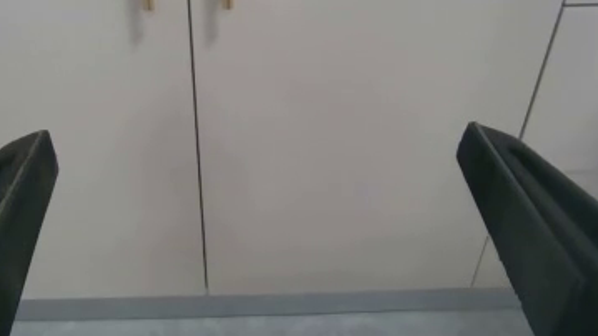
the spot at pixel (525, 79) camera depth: 66.9 centimetres.
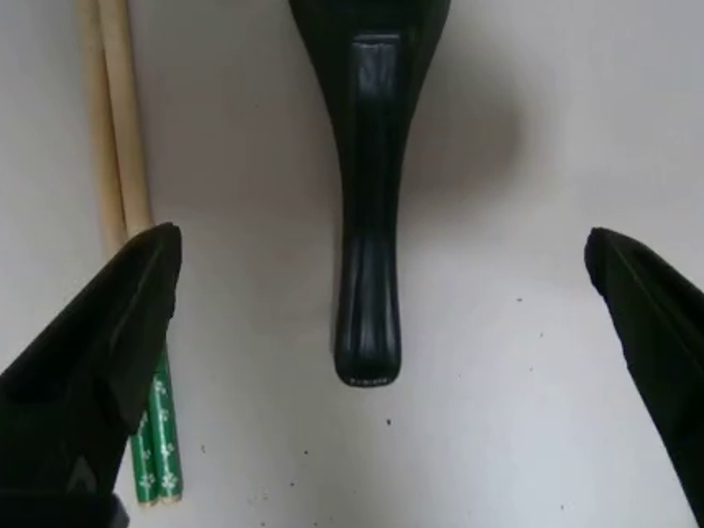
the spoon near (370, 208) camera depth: 16.0 centimetres.
